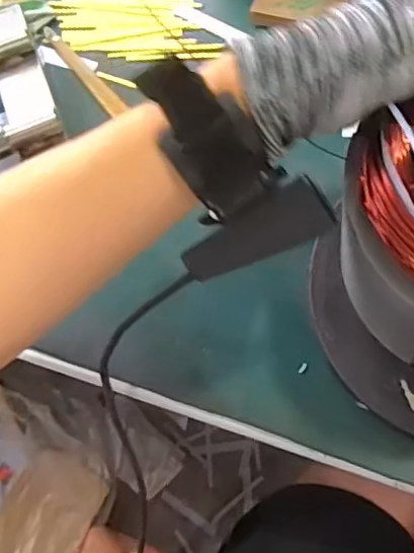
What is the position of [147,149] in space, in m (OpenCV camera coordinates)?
(-0.024, -0.052, 0.241)

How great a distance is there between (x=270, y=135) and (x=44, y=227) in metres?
0.096

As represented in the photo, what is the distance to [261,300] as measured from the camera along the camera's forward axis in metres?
0.413

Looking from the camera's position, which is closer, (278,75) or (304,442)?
(278,75)

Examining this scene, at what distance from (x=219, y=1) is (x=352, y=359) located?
0.345 metres

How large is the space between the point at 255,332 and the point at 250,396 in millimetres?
40

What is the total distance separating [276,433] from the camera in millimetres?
404

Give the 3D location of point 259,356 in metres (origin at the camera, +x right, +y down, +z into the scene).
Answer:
(0.036, 0.051, 0.410)

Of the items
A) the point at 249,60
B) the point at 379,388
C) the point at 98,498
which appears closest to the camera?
the point at 249,60

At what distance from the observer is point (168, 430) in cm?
109.5

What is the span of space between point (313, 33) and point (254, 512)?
0.468m

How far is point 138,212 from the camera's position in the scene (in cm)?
24.9

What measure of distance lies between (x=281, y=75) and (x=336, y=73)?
0.075 feet

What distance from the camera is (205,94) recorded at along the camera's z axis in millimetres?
235

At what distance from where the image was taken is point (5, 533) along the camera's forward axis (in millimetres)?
825

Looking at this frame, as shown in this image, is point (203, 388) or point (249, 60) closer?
point (249, 60)

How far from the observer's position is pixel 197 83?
23.6 centimetres

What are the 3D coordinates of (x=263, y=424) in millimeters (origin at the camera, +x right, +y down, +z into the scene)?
(38, 93, 405)

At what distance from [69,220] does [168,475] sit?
915 mm

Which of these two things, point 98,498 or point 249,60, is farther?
point 98,498

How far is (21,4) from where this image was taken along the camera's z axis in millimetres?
536

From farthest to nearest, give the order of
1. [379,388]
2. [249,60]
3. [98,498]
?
[98,498] → [379,388] → [249,60]

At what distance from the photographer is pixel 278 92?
233 millimetres
